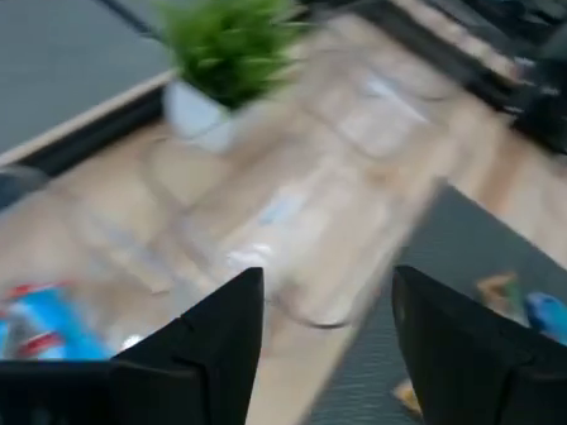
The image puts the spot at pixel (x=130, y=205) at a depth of 35.2 centimetres.
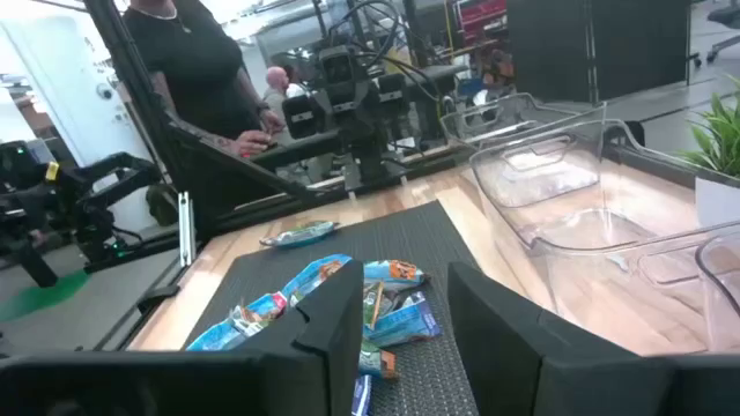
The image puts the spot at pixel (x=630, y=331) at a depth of 29.0 centimetres.
